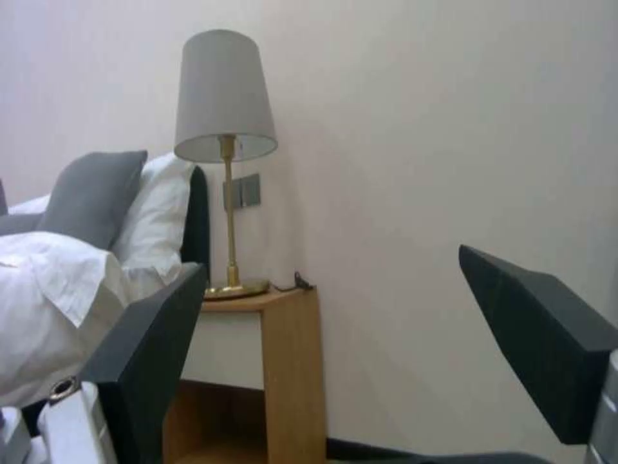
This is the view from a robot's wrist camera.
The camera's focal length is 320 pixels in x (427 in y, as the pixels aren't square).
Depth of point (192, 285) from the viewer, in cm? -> Approximately 12.1 cm.
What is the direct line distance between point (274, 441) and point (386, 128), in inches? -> They're about 29.2 in apart.
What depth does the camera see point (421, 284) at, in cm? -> Around 93.9 cm.
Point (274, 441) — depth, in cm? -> Roughly 79.4 cm.
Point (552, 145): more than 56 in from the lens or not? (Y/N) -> N
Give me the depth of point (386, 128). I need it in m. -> Approximately 0.989 m.
